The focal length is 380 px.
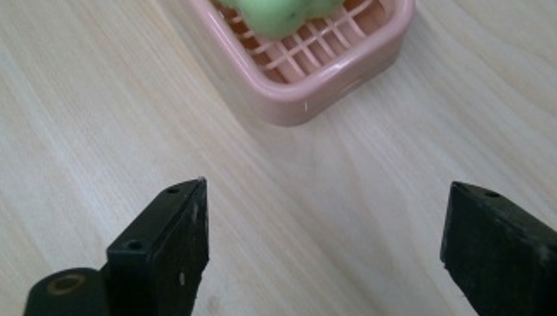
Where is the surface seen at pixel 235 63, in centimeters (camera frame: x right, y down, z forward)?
(-1.9, -4.1, 16.5)

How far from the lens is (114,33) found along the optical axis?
20.7 centimetres

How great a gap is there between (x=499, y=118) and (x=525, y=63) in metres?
0.034

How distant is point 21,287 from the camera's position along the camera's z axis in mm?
184

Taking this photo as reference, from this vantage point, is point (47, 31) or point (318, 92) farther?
point (47, 31)

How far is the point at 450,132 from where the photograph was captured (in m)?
0.187

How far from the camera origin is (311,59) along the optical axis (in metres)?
0.181

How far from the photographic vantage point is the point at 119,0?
0.692 feet

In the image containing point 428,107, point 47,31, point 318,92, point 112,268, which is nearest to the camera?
point 112,268

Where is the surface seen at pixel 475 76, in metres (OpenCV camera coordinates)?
(0.101, -0.042, 0.191)

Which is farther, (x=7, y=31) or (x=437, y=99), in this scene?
(x=7, y=31)

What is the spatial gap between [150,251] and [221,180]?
0.123m

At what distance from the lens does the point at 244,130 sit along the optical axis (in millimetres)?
193

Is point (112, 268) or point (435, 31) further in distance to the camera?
point (435, 31)

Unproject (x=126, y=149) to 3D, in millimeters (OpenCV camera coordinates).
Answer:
(-78, -4, 195)

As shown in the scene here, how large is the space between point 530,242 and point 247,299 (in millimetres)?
137

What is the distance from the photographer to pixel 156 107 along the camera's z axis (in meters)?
0.198

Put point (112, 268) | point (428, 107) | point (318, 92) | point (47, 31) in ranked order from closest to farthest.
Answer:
point (112, 268), point (318, 92), point (428, 107), point (47, 31)

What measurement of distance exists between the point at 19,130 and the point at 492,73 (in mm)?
248

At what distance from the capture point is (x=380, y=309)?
6.79 inches

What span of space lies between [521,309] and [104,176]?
184mm

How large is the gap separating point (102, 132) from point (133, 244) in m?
0.147

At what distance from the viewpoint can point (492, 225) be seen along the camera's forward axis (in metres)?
0.078
